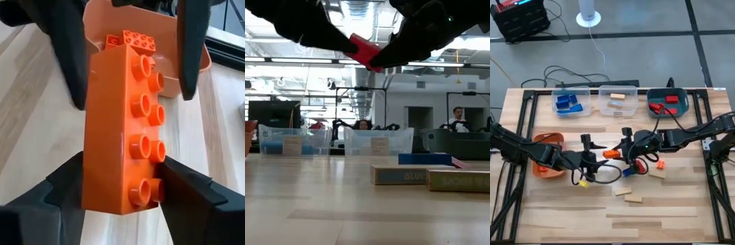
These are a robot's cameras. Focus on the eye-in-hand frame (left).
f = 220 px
Could you estimate how far the orange brick near 122,133 is from the camera?

3.4 in.

How far does the camera sit from the spot at pixel 199,54?

3.9 in.

Camera distance of the spot at pixel 89,41?

11.9 in.

